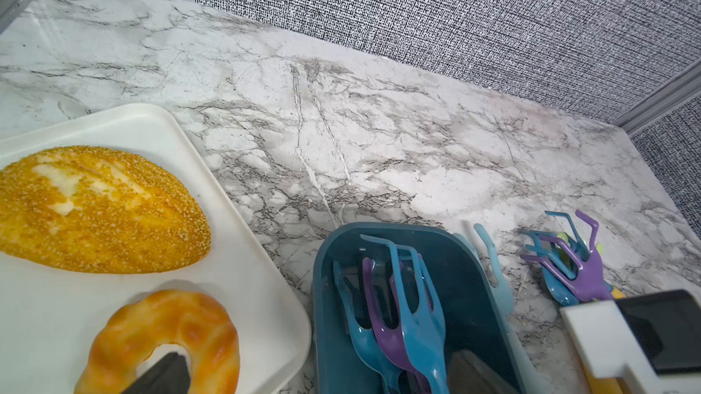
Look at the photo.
**Depth to the seeded bread roll at (83, 209), please.
[A] 13 centimetres [B] 30 centimetres [C] 45 centimetres [D] 20 centimetres**
[D]

**Depth to the white tray at (6, 317), please.
[A] 11 centimetres [B] 20 centimetres**
[B]

**hmm, the white tray at (6, 317)... left of my hand or right?
[A] left [B] right**
[A]

**is the seeded bread roll at (83, 209) on the gripper's right side
[A] Yes [B] No**
[B]

